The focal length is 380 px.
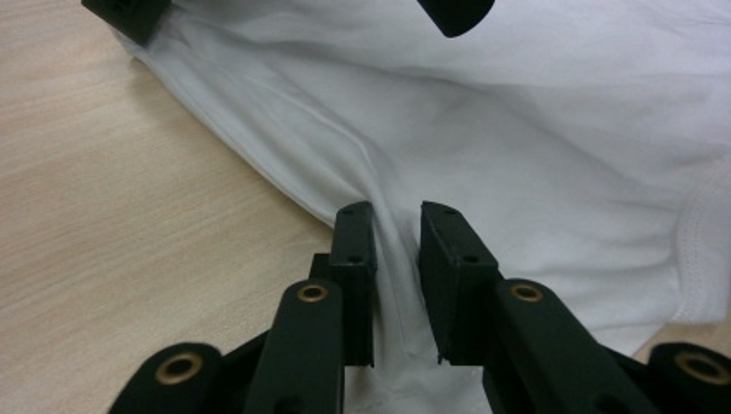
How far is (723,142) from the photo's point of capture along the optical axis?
191 millimetres

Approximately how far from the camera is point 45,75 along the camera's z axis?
0.18 meters

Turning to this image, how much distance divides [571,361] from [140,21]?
192 millimetres

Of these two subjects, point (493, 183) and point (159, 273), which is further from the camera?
point (493, 183)

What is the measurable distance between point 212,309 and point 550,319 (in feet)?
0.32

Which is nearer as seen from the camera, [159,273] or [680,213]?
[159,273]

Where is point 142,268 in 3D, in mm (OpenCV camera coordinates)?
(-75, 20, 125)

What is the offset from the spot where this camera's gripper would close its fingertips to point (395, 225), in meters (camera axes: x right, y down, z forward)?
(0.001, -0.001, 0.017)

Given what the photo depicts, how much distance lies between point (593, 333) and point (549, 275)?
0.02 metres

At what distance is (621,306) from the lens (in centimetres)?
11.2

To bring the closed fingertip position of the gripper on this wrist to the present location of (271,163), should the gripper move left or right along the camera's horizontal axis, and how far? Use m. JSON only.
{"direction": "left", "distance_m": 0.047}

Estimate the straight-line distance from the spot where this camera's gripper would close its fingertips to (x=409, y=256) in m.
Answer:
0.01

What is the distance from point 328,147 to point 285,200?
0.03m

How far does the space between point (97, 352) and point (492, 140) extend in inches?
6.69

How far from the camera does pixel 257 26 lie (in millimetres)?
186

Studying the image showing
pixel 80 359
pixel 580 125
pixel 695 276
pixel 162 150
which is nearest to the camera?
pixel 80 359

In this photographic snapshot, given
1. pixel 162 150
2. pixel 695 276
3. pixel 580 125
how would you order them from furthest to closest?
1. pixel 580 125
2. pixel 162 150
3. pixel 695 276

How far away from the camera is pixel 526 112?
19.1 centimetres

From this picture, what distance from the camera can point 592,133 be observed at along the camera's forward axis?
186 millimetres

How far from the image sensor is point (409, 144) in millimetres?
168

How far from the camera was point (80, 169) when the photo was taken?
0.15m

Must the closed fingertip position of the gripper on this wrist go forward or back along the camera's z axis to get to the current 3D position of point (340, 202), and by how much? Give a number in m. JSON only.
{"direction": "forward", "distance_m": 0.023}

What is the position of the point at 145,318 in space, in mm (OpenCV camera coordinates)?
(-68, 34, 115)

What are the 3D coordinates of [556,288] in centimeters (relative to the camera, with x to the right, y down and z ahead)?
(5.9, 2.5, 11.5)

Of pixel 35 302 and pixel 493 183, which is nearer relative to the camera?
pixel 35 302

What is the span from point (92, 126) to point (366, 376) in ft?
0.52

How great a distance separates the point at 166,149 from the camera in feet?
0.51
